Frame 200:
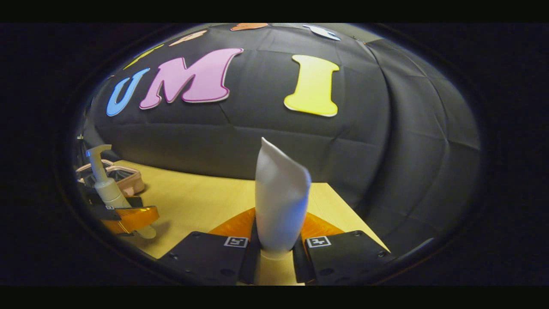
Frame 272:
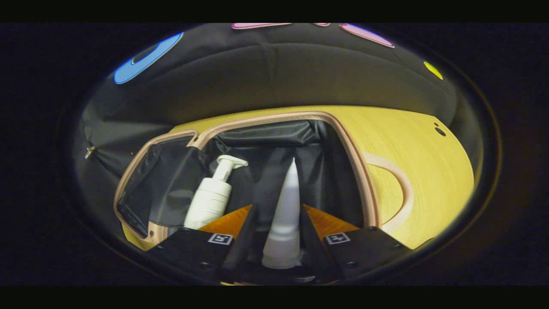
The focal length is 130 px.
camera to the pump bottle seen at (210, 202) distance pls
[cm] around 13.3 cm
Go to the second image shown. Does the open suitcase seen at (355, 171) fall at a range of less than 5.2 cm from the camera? no
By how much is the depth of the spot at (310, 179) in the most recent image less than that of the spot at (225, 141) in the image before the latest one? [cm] 19.2 cm
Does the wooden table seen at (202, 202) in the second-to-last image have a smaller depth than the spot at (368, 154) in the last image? no
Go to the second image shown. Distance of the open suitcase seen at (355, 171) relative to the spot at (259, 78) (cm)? around 29.5 cm
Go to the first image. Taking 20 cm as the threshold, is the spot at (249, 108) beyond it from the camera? yes
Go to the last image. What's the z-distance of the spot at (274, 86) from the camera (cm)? around 26.4 cm
